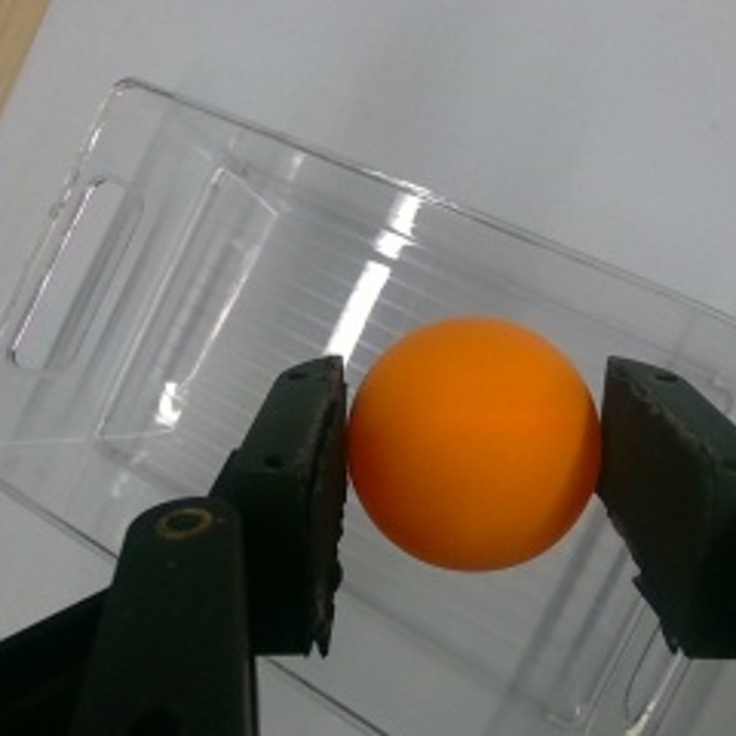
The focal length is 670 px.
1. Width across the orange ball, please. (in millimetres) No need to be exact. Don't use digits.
Thirty-three millimetres
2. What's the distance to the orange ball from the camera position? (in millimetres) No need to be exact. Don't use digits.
Seventy-nine millimetres
